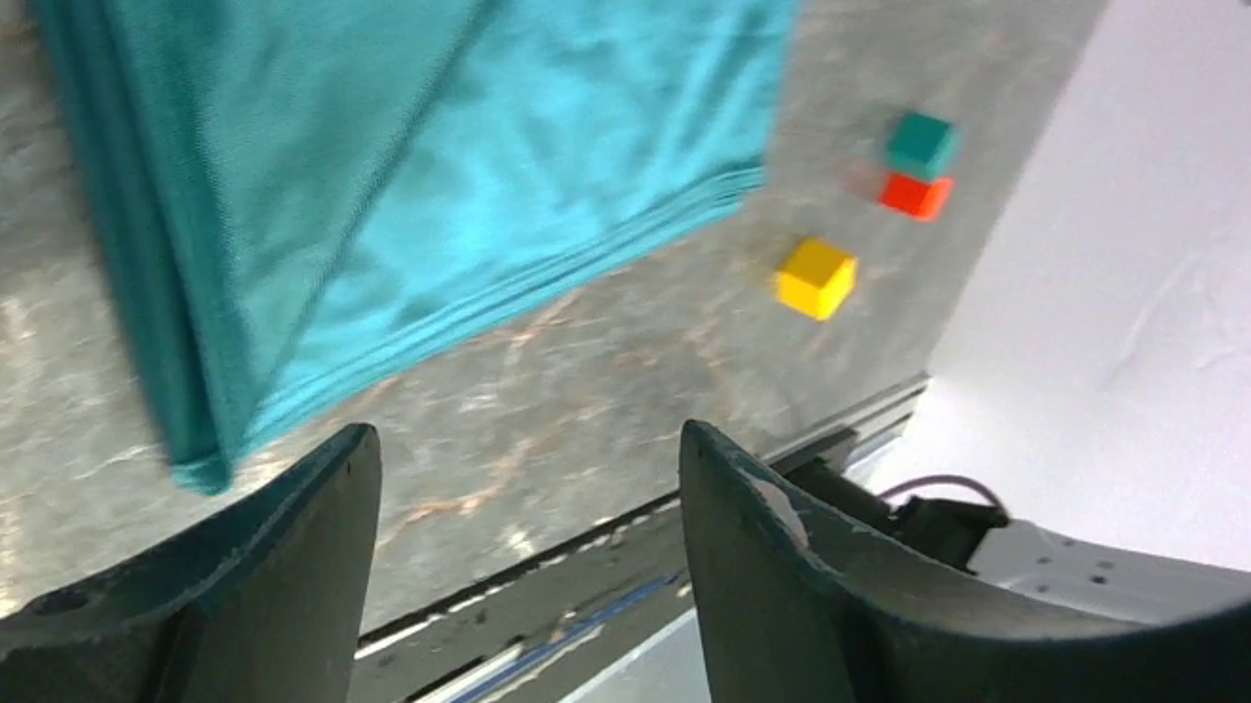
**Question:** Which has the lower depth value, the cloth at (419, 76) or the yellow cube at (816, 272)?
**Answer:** the cloth

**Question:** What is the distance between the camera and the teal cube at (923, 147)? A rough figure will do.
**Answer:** about 17 inches

